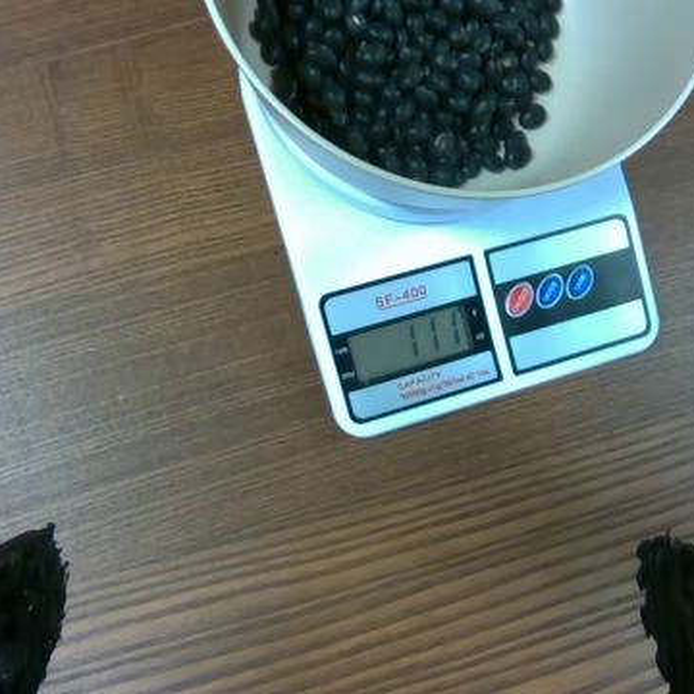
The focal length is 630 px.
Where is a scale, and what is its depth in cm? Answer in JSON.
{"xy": [467, 307], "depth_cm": 26.5}
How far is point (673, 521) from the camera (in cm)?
29.3
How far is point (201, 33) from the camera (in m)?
0.279
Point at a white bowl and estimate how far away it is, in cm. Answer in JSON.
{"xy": [633, 45], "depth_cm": 22.7}
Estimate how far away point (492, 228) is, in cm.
26.5
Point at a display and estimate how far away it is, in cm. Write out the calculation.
Location: (425, 338)
Opposite edges: (352, 361), (465, 328)
Apparent size = √((465 − 352)² + (361 − 328)²) = 118 px
True size ≈ 5.0 cm
Distance from the camera = focal length × true size / apparent size = 630 × 5.0 / 118 = 26.7 cm
